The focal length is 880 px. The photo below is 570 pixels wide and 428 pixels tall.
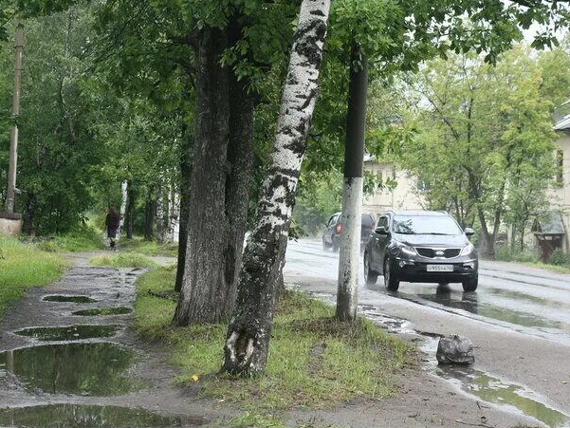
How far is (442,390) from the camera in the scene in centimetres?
878

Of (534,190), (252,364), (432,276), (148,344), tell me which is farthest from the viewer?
(534,190)

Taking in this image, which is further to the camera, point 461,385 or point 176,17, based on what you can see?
point 176,17

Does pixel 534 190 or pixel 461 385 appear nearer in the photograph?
pixel 461 385

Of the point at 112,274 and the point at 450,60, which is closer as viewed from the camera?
the point at 112,274

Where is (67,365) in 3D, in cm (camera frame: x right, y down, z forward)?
(-243, 170, 996)

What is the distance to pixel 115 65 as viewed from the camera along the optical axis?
1306 centimetres

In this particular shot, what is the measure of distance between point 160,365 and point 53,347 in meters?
2.08

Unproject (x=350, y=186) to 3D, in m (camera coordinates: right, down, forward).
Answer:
(0.88, -0.37, 11.81)

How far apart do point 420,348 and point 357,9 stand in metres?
4.56

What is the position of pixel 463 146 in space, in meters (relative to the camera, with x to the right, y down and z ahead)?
(9.92, -3.75, 48.70)

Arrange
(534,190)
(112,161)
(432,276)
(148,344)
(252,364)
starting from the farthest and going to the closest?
(534,190)
(112,161)
(432,276)
(148,344)
(252,364)

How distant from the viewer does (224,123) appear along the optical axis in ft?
38.6

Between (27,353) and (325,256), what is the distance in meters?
26.8

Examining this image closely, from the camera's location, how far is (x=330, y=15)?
9.86 meters

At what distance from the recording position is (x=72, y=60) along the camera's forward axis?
3595 cm

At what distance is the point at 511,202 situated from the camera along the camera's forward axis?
44889 millimetres

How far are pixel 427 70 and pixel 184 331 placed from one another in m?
39.8

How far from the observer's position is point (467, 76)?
49.0m

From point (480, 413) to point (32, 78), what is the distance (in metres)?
33.3

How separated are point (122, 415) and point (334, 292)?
41.5 ft

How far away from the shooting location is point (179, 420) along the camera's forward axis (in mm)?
7182

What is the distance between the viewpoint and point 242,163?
12.1 metres
